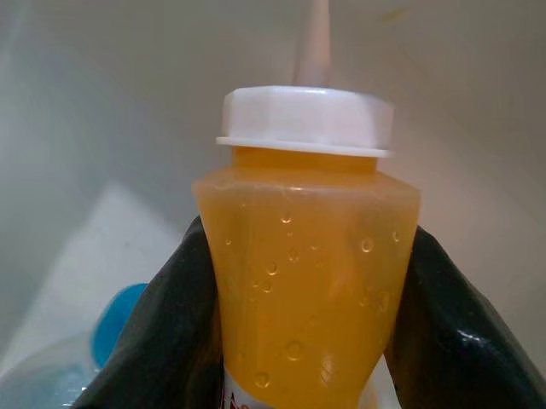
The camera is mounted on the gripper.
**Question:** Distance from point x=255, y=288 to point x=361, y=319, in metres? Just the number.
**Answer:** 0.020

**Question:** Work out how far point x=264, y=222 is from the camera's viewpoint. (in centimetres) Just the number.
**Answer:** 5.8

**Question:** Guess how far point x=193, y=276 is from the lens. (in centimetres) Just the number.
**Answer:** 6.2

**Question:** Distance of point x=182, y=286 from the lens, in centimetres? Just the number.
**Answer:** 6.0

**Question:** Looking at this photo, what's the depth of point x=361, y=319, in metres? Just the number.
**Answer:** 0.061

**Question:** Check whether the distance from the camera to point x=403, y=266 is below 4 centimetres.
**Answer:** no

